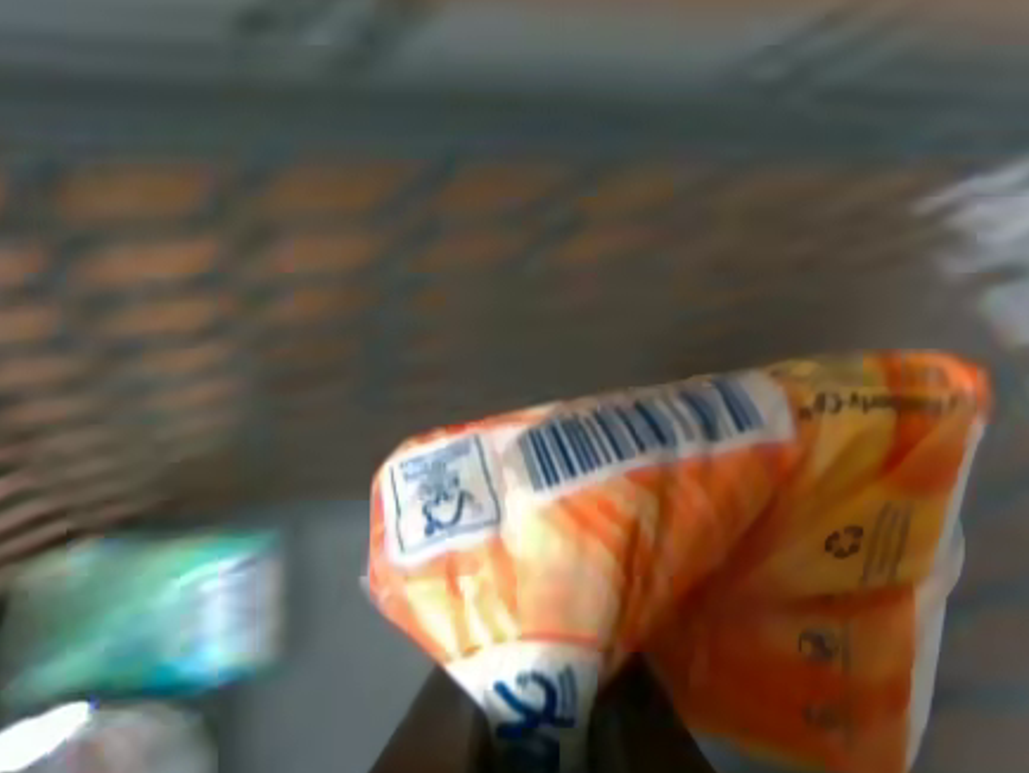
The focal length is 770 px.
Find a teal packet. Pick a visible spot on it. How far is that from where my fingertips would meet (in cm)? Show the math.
Where the fingertips would meet: at (518, 670), depth ≈ 9.5 cm
Teal packet: at (145, 612), depth ≈ 30.5 cm
Ahead = object depth − fingertip depth = 30.5 − 9.5 = 21.0 cm
Right of the fingertips ≈ -15.1 cm
Down from the fingertips ≈ 5.2 cm
Total distance = √(ahead² + right² + down²) = √(21.0² + (-15.1)² + 5.2²) = 26.4 cm
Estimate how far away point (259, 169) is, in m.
0.16
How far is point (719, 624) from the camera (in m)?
0.09
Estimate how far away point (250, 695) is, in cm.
30.8
